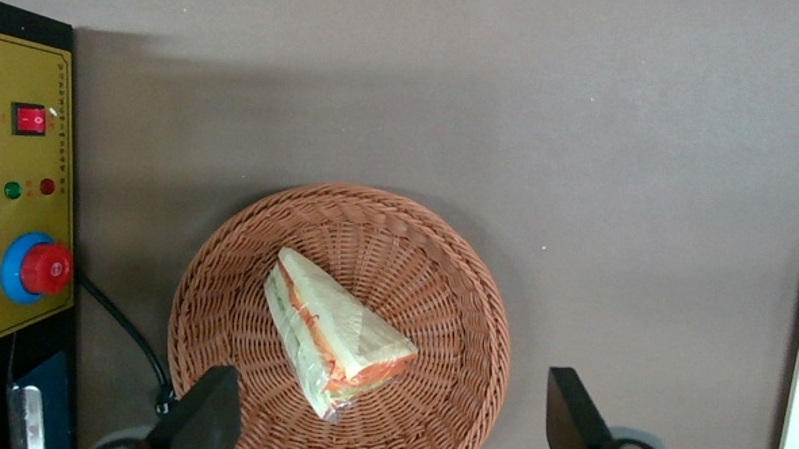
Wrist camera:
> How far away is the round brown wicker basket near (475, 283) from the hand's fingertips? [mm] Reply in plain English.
The Euclidean distance from the gripper fingertips to the round brown wicker basket is 281 millimeters.
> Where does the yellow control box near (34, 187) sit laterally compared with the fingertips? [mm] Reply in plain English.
The left/right gap between the gripper fingers and the yellow control box measures 313 millimeters to the left.
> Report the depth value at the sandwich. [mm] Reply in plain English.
From where the picture was taken, the sandwich is about 389 millimeters away.
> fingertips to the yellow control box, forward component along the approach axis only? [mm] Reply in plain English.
The approach-axis offset between the TCP and the yellow control box is 270 millimeters.
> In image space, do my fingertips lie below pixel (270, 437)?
No.
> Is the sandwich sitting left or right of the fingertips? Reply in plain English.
The sandwich lies to the gripper's left.
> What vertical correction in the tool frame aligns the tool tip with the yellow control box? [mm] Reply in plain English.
To bring the jaws onto the yellow control box vertically in the wrist view, the gripper should travel 25 millimeters up.
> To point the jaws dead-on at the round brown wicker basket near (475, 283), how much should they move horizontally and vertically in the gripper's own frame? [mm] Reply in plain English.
Aligning the claw with the round brown wicker basket near (475, 283) in gripper coordinates takes 46 millimeters to the right and 57 millimeters down.
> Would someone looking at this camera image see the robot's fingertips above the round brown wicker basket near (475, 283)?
No.
